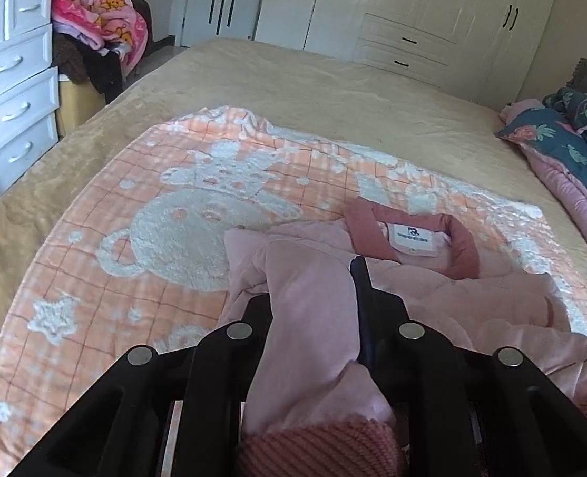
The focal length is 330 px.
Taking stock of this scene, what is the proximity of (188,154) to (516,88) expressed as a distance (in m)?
2.963

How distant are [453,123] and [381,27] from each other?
148.1 cm

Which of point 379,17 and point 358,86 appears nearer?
point 358,86

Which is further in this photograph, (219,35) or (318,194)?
(219,35)

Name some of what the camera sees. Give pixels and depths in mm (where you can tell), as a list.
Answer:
- beige sheet [324, 77]: 1135 mm
- orange-and-white bear blanket [176, 225]: 446 mm
- pale pink padded jacket [455, 299]

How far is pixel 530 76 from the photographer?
2042 mm

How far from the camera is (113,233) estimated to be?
40.3 cm

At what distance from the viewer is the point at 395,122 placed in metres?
0.950

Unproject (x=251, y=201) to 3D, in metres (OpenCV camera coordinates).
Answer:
(-0.069, -0.059, 0.523)

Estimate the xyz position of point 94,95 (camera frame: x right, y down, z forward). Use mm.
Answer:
(-976, -631, 1229)

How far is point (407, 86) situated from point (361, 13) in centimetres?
114.3

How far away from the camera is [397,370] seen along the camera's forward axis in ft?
0.247

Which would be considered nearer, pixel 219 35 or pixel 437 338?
pixel 437 338

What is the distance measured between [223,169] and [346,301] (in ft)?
1.669

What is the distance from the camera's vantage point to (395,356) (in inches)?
3.10

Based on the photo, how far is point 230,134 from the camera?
2.065 feet

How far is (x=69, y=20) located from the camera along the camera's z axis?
956mm

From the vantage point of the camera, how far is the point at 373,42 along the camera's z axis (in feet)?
7.023
